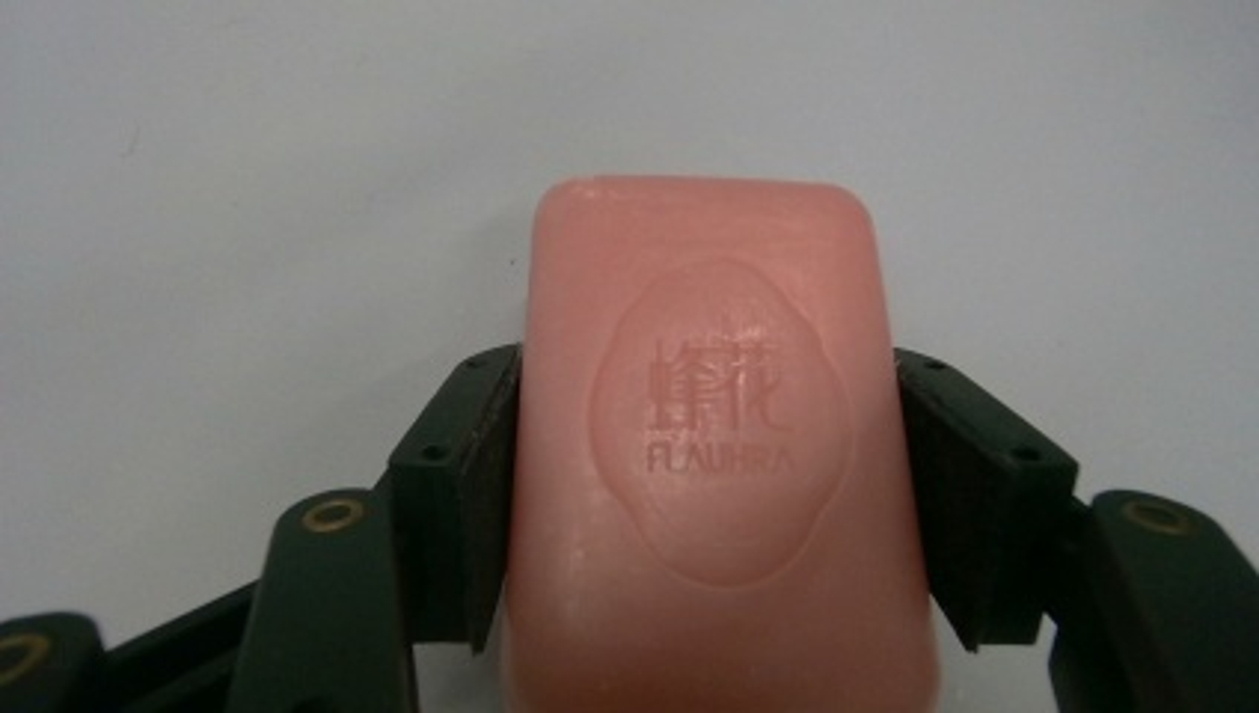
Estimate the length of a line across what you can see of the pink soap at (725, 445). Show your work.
True size ≈ 4.9 cm
Opposite edges: (518, 445), (904, 445)
Size in the image = 904 − 518 = 386 px
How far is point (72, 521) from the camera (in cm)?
10.2
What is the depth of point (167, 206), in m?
0.123
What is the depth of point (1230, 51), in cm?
15.0
